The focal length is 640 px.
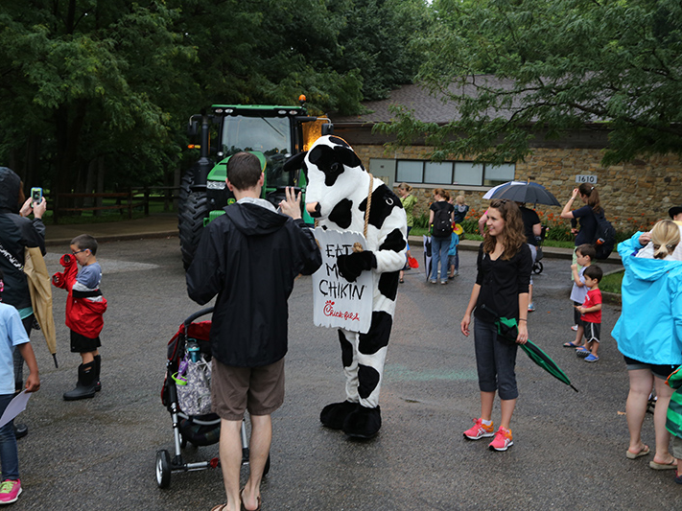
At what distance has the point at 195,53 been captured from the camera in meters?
17.4

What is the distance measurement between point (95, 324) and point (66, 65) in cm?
1108

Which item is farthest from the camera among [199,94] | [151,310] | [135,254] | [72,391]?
[199,94]

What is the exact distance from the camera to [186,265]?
12.3 meters

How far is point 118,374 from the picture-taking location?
6.07 m

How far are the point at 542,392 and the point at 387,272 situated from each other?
2188 mm

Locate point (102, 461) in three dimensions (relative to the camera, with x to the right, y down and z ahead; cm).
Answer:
(-158, 136, 422)

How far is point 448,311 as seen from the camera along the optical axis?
966 cm

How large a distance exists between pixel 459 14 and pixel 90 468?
10.9 metres

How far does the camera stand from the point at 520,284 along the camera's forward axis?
4.57 m

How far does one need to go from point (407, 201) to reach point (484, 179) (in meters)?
11.5

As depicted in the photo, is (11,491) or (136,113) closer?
(11,491)

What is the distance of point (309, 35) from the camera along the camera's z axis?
2454 cm

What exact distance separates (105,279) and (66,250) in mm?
4380

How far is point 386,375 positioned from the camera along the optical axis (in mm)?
6332

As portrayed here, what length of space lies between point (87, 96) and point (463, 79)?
907 cm

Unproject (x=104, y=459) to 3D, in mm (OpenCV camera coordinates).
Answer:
(-1578, 1361, 4250)

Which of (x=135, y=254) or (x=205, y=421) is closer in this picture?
(x=205, y=421)

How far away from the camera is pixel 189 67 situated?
790 inches

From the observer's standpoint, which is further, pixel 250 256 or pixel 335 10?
pixel 335 10

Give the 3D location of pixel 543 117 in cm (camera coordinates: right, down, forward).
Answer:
(374, -255, 1172)

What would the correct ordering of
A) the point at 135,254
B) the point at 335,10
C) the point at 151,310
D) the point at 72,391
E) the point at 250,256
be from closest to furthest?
the point at 250,256 → the point at 72,391 → the point at 151,310 → the point at 135,254 → the point at 335,10

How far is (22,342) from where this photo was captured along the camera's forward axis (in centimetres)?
375
